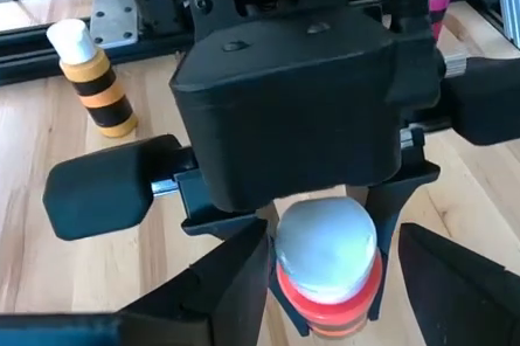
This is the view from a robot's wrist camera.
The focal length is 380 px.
If the wrist turned the camera toward the orange-banded bottle located at (83, 60), would it be turning left or right? Return JSON.

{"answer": "left"}

Suppose a caption reads 'the white cap located at (325, 239) appears on the right side of the orange-banded bottle located at (83, 60)'. Is the caption in error? Return JSON.

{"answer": "no"}

If a ripple spread out evenly in all directions from the camera, which object would it pass second, the white cap located at (325, 239) or the orange-banded bottle located at (83, 60)? Return JSON.

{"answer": "the orange-banded bottle"}

